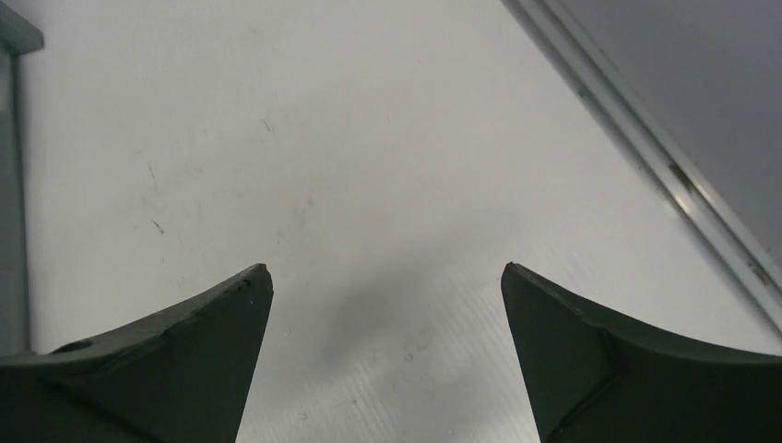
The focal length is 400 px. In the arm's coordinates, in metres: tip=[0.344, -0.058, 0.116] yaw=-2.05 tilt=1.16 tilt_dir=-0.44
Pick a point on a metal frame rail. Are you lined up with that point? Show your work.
Metal frame rail: pixel (665, 158)
Going straight down, the gripper lands at: (404, 298)
Offset right in the picture ≈ 0.173 m
Offset up in the picture ≈ 0.089 m
Picture right, in the arm's axes = (cos(yaw), sin(yaw)) = (cos(-2.05), sin(-2.05)) = (-0.461, -0.887)
Picture up, in the arm's axes = (-sin(yaw), cos(yaw)) = (0.887, -0.461)
Move = offset right · picture right + offset up · picture up = 0.173 · (-0.461, -0.887) + 0.089 · (0.887, -0.461) = (-0.001, -0.194) m
Target = tip + move = (0.344, -0.058) + (-0.001, -0.194) = (0.343, -0.252) m
Distance to move = √((-0.001)² + (-0.194)²) = 0.194 m
Lined up (within 0.02 m)? 0.194 ≥ 0.02, so no
